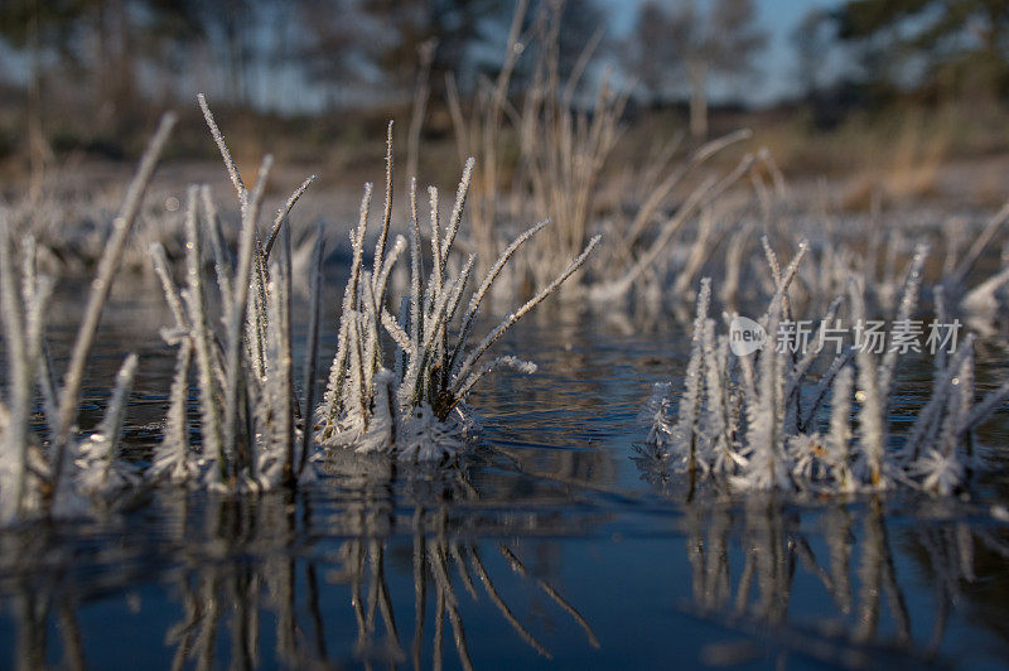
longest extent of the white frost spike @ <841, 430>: 0.07 m
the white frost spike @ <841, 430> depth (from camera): 0.85 m
